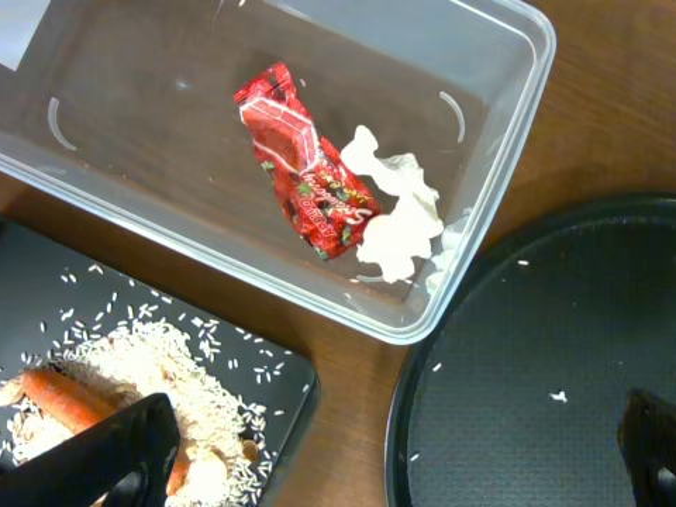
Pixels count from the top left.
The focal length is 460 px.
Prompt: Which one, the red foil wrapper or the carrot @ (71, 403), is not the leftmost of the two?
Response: the red foil wrapper

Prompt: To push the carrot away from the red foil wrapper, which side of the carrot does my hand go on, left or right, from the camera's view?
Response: right

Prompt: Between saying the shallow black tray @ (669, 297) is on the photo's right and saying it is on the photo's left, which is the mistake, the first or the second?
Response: the second

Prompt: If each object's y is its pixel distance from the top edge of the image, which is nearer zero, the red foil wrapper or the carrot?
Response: the red foil wrapper

